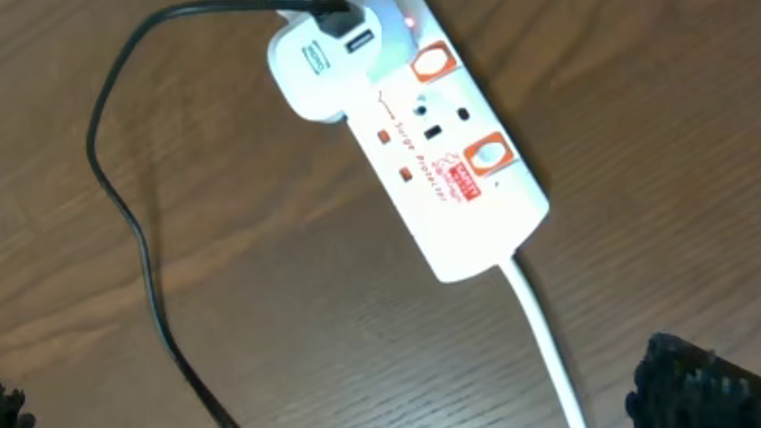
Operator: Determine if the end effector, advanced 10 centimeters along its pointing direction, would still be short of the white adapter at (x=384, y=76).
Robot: yes
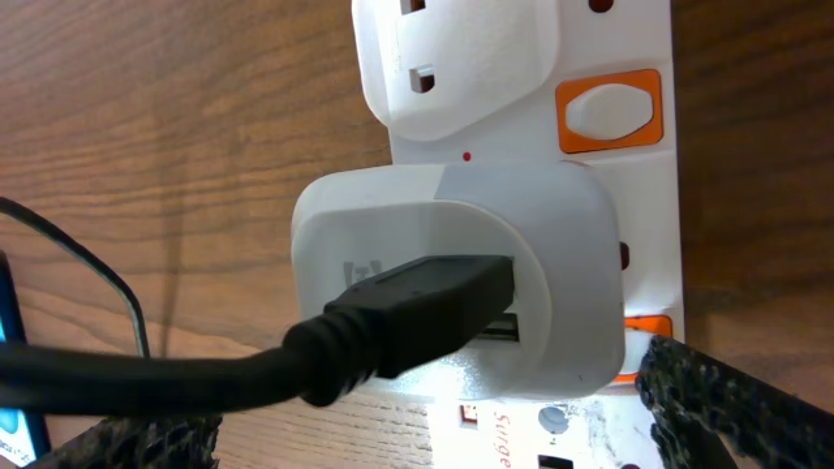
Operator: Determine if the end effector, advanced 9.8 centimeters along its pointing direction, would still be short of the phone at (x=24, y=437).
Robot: yes
